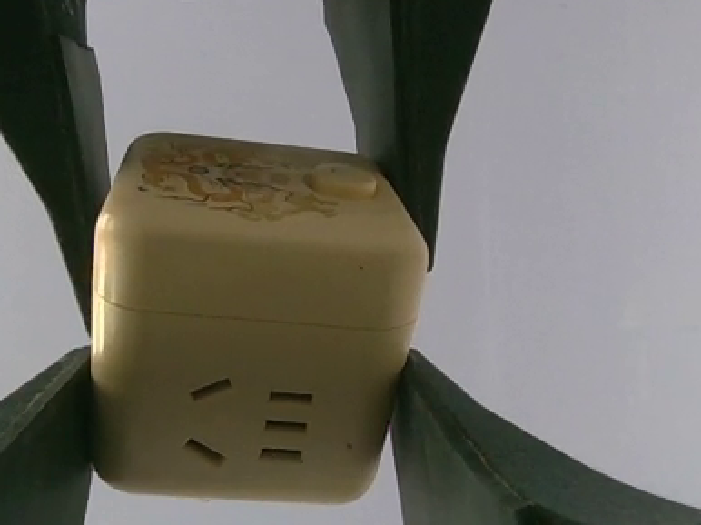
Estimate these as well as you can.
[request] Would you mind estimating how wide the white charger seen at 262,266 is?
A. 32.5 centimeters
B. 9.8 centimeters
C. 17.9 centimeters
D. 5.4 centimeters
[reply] D
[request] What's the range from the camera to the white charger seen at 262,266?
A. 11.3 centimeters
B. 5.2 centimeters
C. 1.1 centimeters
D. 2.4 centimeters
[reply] A
